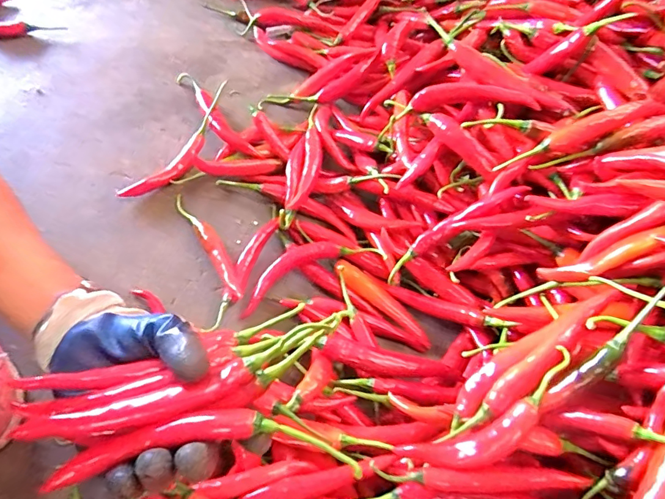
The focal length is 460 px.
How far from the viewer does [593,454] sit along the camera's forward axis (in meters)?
0.30

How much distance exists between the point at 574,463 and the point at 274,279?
283 millimetres

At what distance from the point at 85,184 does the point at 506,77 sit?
1.473ft

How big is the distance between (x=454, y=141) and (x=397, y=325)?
18.2cm

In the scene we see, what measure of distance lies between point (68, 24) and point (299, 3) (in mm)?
316

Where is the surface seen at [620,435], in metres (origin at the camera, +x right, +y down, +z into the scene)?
(0.174, 0.112, 0.276)

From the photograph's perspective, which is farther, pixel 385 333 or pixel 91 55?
pixel 91 55

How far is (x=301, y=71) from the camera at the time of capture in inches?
24.38

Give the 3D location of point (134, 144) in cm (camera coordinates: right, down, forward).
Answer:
(-22.9, -12.2, 53.2)

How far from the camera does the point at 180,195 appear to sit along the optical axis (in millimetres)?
494

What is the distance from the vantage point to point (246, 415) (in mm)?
245

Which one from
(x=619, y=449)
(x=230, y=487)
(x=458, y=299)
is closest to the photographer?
(x=619, y=449)

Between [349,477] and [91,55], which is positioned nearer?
[349,477]

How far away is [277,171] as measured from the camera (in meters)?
0.51

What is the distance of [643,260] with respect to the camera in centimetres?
31.7

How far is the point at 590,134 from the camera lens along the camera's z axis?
1.186 feet

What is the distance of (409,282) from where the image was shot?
468 mm

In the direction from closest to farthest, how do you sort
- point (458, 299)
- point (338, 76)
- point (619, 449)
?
point (619, 449)
point (458, 299)
point (338, 76)

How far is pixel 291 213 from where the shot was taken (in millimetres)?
472

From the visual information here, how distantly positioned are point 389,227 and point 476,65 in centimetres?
17.9

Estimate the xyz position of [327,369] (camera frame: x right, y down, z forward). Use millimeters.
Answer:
(-4, 101, 386)

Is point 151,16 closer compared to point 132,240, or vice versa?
point 132,240
